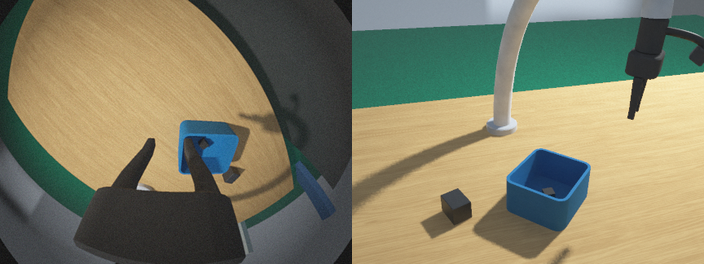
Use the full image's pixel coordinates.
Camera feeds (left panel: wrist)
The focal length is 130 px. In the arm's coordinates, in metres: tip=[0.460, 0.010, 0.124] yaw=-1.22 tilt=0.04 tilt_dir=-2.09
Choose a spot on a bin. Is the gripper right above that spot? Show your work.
Bin: pixel (216, 149)
Spot straight below the gripper: (172, 99)
Offset right in the image ≈ 0.143 m
Offset up in the image ≈ -0.162 m
Image right, in the arm's axes = (cos(yaw), sin(yaw)) = (cos(-1.22), sin(-1.22)) = (0.344, -0.939)
Image up, in the arm's axes = (-sin(yaw), cos(yaw)) = (0.939, 0.344)
Move = offset right × image right + offset up × image up = 0.143 × (0.344, -0.939) + (-0.162) × (0.939, 0.344) = (-0.103, -0.190) m
Goal = tip + move = (0.460, 0.010) + (-0.103, -0.190) = (0.357, -0.180) m
Distance to move = √((-0.103)² + (-0.190)²) = 0.216 m
Lined up (within 0.02 m)? 0.216 ≥ 0.02, so no
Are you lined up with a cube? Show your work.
Cube: pixel (203, 143)
Spot straight below the gripper: (172, 99)
Offset right in the image ≈ 0.088 m
Offset up in the image ≈ -0.124 m
Image right, in the arm's axes = (cos(yaw), sin(yaw)) = (cos(-1.22), sin(-1.22)) = (0.344, -0.939)
Image up, in the arm's axes = (-sin(yaw), cos(yaw)) = (0.939, 0.344)
Move = offset right × image right + offset up × image up = 0.088 × (0.344, -0.939) + (-0.124) × (0.939, 0.344) = (-0.086, -0.125) m
Goal = tip + move = (0.460, 0.010) + (-0.086, -0.125) = (0.374, -0.115) m
Distance to move = √((-0.086)² + (-0.125)²) = 0.152 m
Lined up (within 0.02 m)? 0.152 ≥ 0.02, so no
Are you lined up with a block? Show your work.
Block: pixel (231, 175)
Spot straight below the gripper: (172, 99)
Offset right in the image ≈ 0.209 m
Offset up in the image ≈ -0.256 m
Image right, in the arm's axes = (cos(yaw), sin(yaw)) = (cos(-1.22), sin(-1.22)) = (0.344, -0.939)
Image up, in the arm's axes = (-sin(yaw), cos(yaw)) = (0.939, 0.344)
Move = offset right × image right + offset up × image up = 0.209 × (0.344, -0.939) + (-0.256) × (0.939, 0.344) = (-0.168, -0.284) m
Goal = tip + move = (0.460, 0.010) + (-0.168, -0.284) = (0.292, -0.274) m
Distance to move = √((-0.168)² + (-0.284)²) = 0.330 m
Lined up (within 0.02 m)? 0.330 ≥ 0.02, so no
